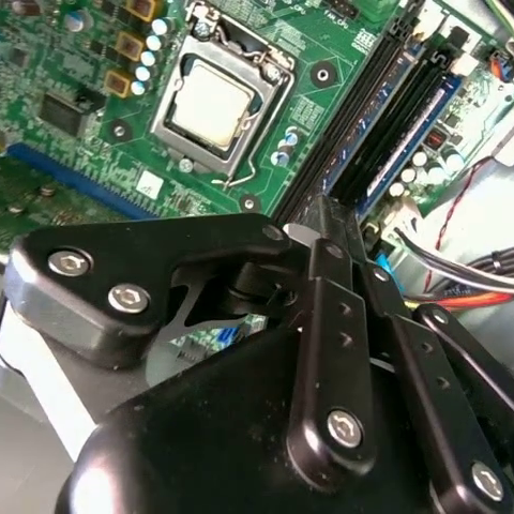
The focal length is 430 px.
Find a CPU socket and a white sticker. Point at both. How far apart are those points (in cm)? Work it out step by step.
CPU socket: pixel (230, 80), depth ~ 19.2 cm
White sticker: pixel (150, 184), depth ~ 22.7 cm
Difference across the image ~ 6.4 cm
Depth difference = 22.7 - 19.2 = 3.5 cm
Distance = sqrt(difference across the image**2 + depth difference**2) = sqrt(6.4**2 + 3.5**2) = 7.3 cm
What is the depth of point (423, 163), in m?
0.195
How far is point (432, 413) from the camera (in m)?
0.079
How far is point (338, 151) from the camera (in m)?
0.201
